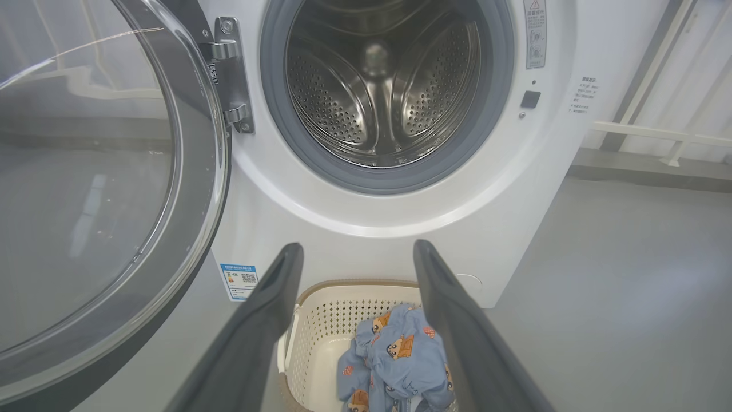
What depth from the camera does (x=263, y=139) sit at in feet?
1.299

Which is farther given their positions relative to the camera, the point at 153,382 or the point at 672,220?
the point at 672,220

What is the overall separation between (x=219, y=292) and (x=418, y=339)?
1.463ft

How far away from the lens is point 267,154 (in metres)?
0.409

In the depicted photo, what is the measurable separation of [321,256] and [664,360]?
731 millimetres

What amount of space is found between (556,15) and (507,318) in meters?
0.564

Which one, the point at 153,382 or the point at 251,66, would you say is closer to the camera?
the point at 251,66

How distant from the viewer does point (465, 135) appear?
40.6cm

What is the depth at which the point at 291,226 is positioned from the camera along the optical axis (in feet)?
1.527

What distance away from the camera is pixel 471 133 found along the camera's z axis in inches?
15.76

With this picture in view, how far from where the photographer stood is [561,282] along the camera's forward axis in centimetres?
70.2

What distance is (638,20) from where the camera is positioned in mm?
305

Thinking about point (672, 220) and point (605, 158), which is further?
point (605, 158)

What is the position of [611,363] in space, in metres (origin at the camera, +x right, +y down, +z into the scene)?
(0.489, 0.326, 0.530)

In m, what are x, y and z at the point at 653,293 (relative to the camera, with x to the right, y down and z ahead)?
(0.739, 0.243, 0.682)

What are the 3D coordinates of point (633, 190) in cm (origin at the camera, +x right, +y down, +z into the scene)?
(114.6, -3.5, 115.5)

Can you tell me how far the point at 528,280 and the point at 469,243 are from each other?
33.0 cm

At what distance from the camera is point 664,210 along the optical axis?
3.365 ft

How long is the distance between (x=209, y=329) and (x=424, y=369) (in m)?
0.415

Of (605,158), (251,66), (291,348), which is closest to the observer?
(251,66)

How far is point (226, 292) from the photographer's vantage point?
0.619 metres

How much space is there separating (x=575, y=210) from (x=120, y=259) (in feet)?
4.021

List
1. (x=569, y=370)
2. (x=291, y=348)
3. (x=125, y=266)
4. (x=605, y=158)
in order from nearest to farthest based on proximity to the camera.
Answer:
(x=125, y=266) → (x=291, y=348) → (x=569, y=370) → (x=605, y=158)
